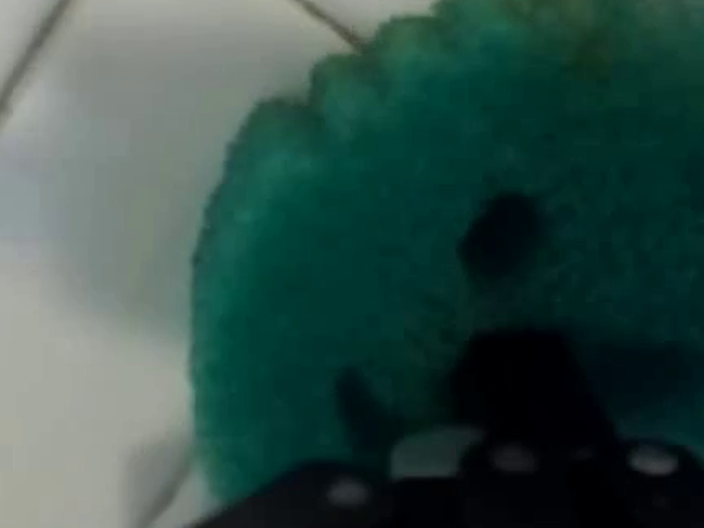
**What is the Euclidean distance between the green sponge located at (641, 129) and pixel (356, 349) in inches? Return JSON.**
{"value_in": 1.8}

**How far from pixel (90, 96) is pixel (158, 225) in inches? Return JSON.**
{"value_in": 0.9}

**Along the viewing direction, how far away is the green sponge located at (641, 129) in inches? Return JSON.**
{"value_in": 5.8}

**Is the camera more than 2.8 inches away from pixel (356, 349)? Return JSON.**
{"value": true}

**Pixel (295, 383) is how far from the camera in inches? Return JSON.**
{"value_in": 6.2}

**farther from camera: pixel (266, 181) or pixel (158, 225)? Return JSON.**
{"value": "pixel (158, 225)"}

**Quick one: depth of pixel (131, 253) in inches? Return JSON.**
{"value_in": 7.2}

